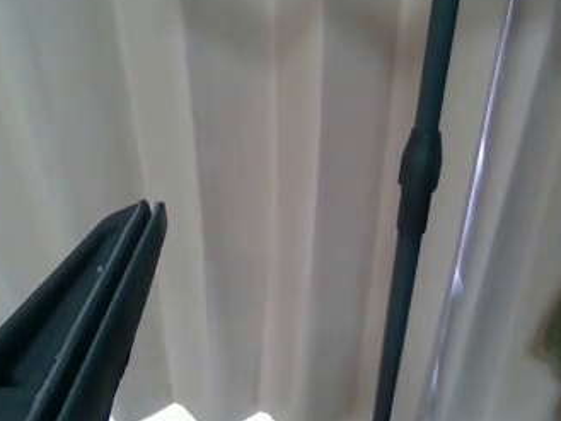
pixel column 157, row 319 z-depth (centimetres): 98
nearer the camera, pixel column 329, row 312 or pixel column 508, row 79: pixel column 508, row 79
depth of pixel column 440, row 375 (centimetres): 88
